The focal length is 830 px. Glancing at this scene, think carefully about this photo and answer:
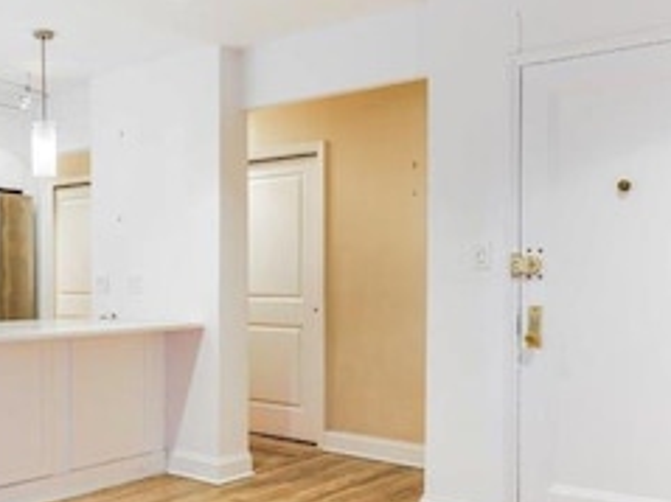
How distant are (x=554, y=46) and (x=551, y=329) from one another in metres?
1.15

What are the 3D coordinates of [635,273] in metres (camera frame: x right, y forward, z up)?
(1.13, 3.36, -0.09)

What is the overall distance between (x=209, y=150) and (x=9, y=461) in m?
1.96

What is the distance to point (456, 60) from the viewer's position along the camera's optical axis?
12.5 ft

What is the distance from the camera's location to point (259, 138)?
19.2ft

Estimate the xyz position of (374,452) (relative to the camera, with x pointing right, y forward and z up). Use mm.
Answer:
(223, 5284, -1278)

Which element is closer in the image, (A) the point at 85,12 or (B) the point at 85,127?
(A) the point at 85,12

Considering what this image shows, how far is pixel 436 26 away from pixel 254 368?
295 centimetres

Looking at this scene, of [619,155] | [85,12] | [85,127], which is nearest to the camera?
[619,155]

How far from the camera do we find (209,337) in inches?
181

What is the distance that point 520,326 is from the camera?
3.60 meters

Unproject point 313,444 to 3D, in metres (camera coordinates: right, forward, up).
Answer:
(-0.17, 5.57, -1.30)

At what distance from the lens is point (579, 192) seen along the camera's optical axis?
11.4ft

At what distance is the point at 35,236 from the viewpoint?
19.9 feet

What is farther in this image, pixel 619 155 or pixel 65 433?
pixel 65 433

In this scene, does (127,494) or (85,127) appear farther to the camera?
(85,127)

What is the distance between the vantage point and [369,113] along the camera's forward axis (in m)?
5.42

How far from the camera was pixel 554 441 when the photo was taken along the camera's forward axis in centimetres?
352

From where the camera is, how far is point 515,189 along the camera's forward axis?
3632 millimetres

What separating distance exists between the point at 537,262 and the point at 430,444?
95cm

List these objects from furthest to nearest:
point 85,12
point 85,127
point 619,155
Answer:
point 85,127 → point 85,12 → point 619,155

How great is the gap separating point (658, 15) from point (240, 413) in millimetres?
2844

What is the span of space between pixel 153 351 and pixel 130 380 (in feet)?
0.75
